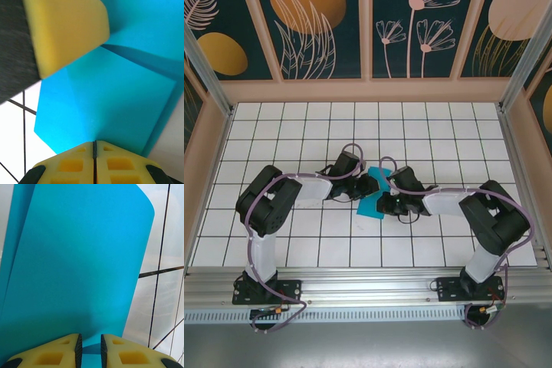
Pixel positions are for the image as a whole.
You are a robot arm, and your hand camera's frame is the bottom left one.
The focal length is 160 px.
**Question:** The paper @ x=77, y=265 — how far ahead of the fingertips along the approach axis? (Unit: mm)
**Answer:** Around 12 mm to go.

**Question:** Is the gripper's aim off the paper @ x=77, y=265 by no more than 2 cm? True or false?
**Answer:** False.

